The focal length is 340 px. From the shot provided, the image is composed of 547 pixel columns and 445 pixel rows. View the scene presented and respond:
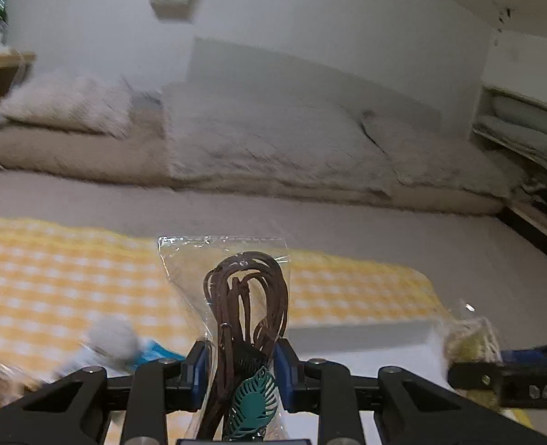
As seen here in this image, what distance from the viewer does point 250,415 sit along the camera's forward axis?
12.4cm

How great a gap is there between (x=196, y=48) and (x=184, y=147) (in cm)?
48.3

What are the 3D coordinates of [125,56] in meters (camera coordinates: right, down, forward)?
(-0.493, -0.597, 1.013)

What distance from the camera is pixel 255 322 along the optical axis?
0.469ft

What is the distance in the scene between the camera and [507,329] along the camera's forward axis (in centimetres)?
60.4

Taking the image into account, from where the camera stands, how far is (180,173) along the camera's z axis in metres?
0.839

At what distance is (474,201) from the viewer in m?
1.251

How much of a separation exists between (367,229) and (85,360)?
0.747m

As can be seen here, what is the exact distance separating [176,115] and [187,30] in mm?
387

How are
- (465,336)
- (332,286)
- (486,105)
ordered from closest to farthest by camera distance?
1. (465,336)
2. (332,286)
3. (486,105)

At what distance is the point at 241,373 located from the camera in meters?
0.130

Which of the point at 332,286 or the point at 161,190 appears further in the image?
the point at 161,190

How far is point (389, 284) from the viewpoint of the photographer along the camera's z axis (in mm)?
661

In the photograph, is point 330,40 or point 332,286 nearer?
point 332,286

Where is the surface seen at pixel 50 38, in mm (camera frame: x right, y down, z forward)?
(-748, -683, 881)

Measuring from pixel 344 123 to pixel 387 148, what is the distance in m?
0.198

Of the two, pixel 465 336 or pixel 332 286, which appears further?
pixel 332 286

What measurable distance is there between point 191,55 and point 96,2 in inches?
16.15

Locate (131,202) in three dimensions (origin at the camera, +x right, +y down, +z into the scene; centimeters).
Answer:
(-32.1, -5.2, 72.9)

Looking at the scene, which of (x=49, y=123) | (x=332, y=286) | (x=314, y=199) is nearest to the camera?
(x=332, y=286)

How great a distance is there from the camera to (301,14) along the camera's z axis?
1.119 m

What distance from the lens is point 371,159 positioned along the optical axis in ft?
3.556

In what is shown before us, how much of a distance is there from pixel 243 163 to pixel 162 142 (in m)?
0.226
